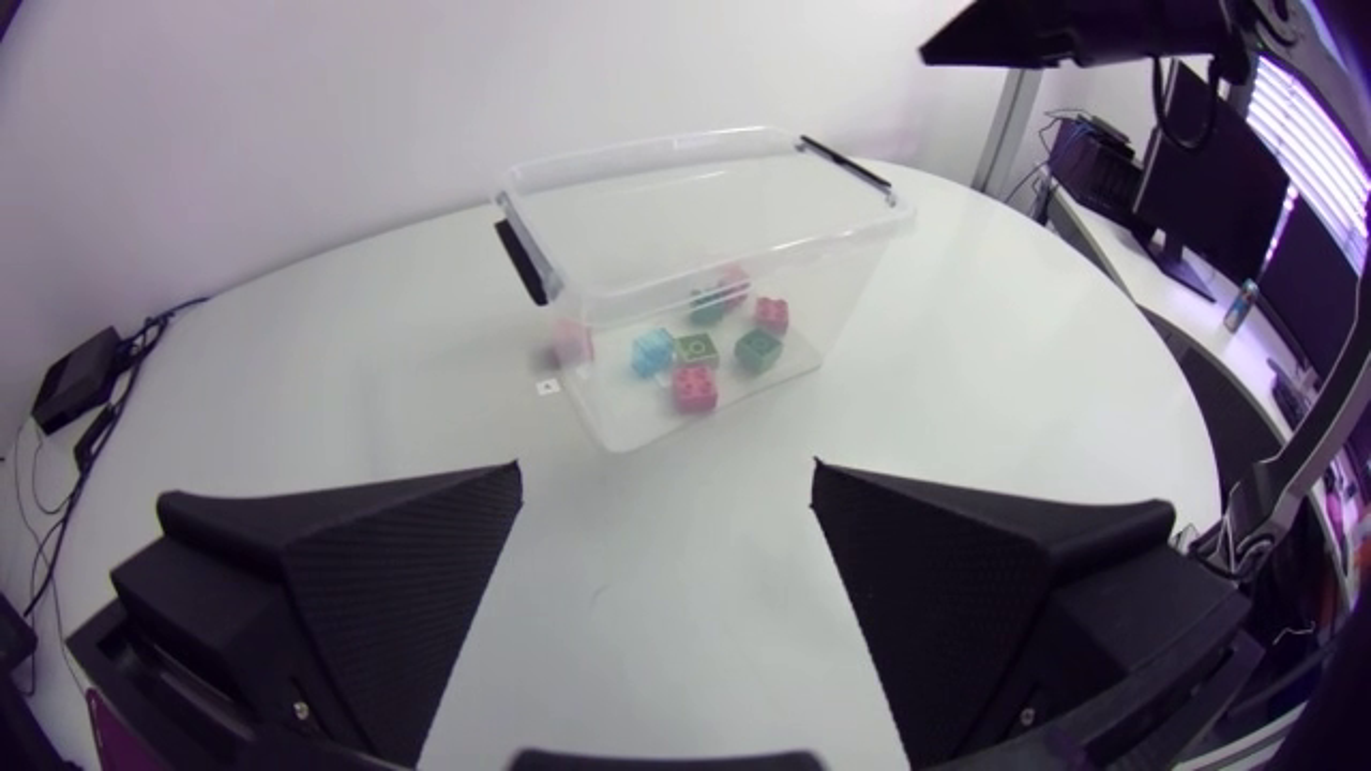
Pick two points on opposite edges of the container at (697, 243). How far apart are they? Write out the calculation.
Actual span ≈ 22.5 cm
Opposite edges: (677, 137), (762, 391)
Apparent span = √((762 − 677)² + (391 − 137)²) = 268 px
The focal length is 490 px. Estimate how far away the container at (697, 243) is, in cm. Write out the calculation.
Distance = focal length × actual span ÷ apparent span = 490 × 22.5 ÷ 268 = 41.1 cm
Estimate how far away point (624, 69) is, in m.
0.619
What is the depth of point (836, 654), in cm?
26.2
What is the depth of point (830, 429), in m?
0.398
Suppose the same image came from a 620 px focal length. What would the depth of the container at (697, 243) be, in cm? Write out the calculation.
Distance = focal length × actual span ÷ apparent span = 620 × 22.5 ÷ 268 = 52.1 cm
